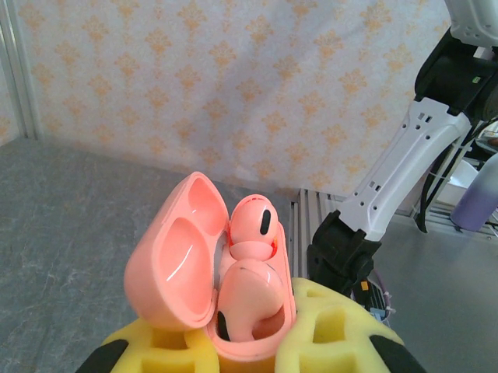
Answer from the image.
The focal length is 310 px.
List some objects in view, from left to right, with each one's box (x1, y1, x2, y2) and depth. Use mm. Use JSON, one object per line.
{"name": "pink wireless earbud", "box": [218, 259, 284, 342], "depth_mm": 66}
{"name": "pink wireless earbud", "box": [230, 195, 278, 245], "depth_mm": 91}
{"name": "white plastic container", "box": [437, 161, 478, 206], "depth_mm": 843}
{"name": "purple bottle", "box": [451, 154, 498, 232], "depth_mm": 717}

